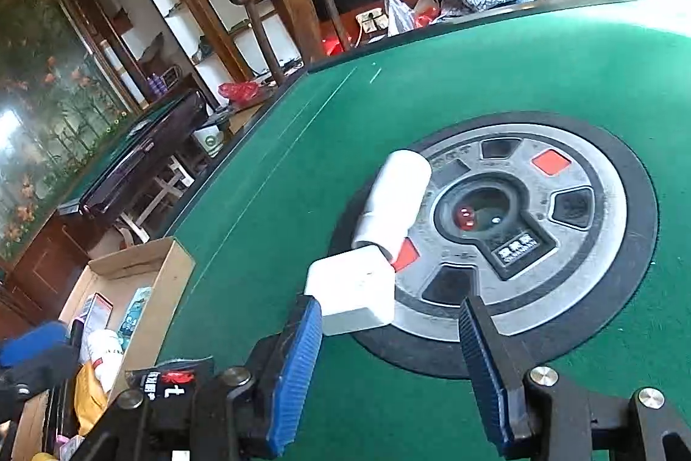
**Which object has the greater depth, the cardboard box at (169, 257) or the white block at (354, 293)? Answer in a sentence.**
Seen from the camera, of the cardboard box at (169, 257) and the white block at (354, 293) the further one is the cardboard box.

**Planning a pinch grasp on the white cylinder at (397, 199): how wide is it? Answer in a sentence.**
To fit around the white cylinder at (397, 199), the fingers should spread 3.5 cm.

